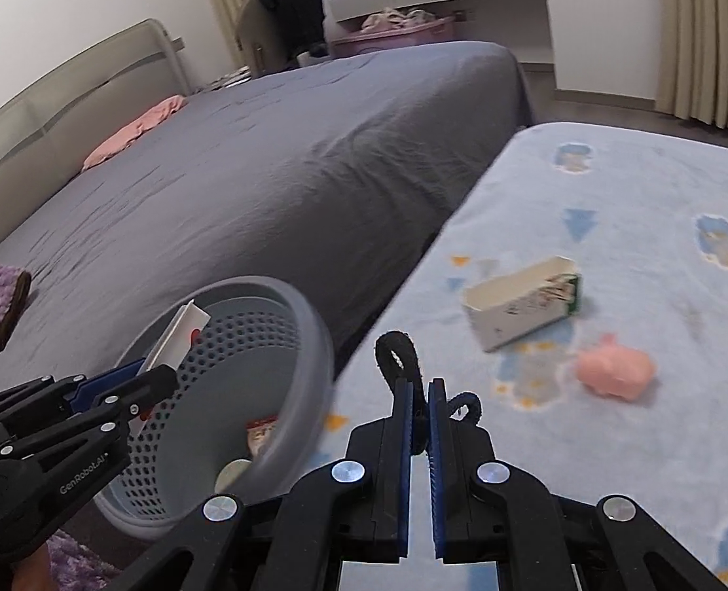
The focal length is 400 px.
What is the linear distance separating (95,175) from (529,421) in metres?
1.87

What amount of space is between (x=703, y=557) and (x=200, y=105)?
2.06 meters

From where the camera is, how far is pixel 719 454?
156mm

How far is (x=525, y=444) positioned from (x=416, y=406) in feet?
0.44

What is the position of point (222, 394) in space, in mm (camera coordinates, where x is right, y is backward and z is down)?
(-177, -467, 121)

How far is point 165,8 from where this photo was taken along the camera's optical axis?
1988 millimetres

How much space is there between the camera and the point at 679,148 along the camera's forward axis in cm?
38.8

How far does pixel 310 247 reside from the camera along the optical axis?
0.57 metres

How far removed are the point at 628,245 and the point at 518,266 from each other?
0.11 meters

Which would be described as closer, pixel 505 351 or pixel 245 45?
pixel 505 351

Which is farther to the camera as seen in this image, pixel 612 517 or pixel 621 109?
pixel 621 109

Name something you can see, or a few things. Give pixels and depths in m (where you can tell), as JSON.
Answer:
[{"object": "pink pig toy", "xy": [616, 372], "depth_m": 0.198}, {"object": "pink cloth", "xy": [133, 133], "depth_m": 1.716}, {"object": "black knotted cord", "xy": [397, 362]}]

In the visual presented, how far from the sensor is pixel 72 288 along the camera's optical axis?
532 mm

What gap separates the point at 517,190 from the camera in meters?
0.40

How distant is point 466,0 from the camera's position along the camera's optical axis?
1.99 meters

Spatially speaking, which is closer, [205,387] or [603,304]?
[603,304]

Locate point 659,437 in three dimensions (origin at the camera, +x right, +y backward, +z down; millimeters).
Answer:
(174, -182, 86)

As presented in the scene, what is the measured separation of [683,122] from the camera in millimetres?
1256
